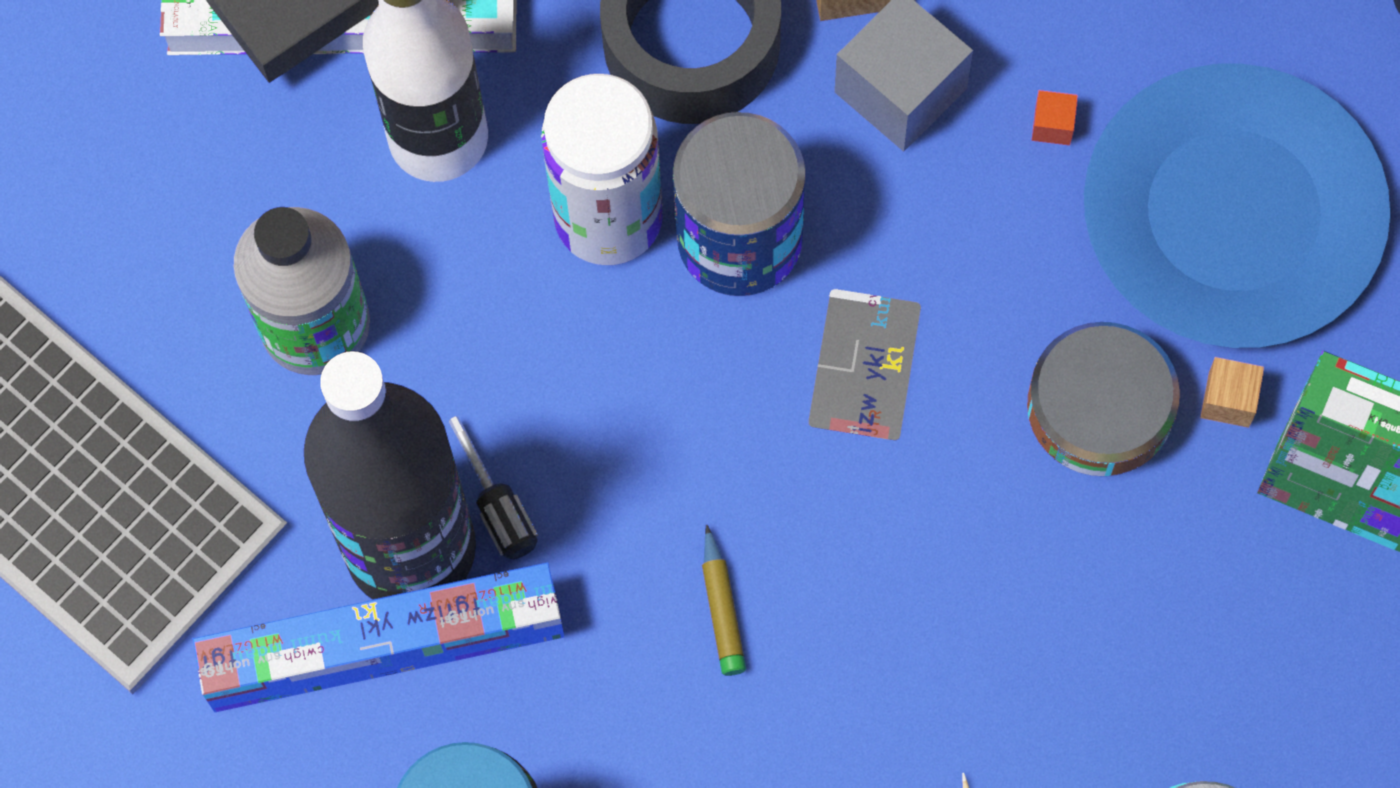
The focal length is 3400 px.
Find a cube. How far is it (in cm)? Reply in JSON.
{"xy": [1232, 392], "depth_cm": 194.7}
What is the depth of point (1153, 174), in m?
2.015
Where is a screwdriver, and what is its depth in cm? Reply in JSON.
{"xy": [499, 506], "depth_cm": 193.8}
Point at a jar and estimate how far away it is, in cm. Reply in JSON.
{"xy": [603, 169], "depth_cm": 187.0}
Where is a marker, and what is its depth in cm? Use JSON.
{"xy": [722, 608], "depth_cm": 192.6}
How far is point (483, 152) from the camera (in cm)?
202.9
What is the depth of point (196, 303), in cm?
200.4
